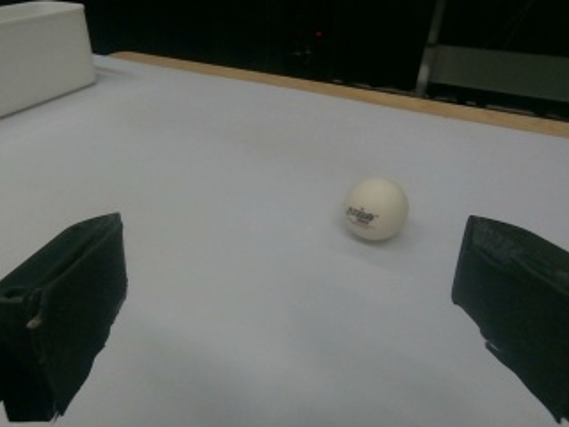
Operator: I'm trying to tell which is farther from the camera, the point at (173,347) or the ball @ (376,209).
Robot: The ball @ (376,209).
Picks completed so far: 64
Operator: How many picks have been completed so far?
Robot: So far, 64 picks have been completed.
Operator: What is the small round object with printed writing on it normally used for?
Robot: It looks like a table tennis ball, which is used for playing table tennis.
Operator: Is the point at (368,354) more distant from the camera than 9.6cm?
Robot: Yep.
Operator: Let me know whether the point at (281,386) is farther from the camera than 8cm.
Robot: Yep.
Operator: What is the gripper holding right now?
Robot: Nothing.
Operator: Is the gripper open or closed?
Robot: It is open.
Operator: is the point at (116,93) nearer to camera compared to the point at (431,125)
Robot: Nope.
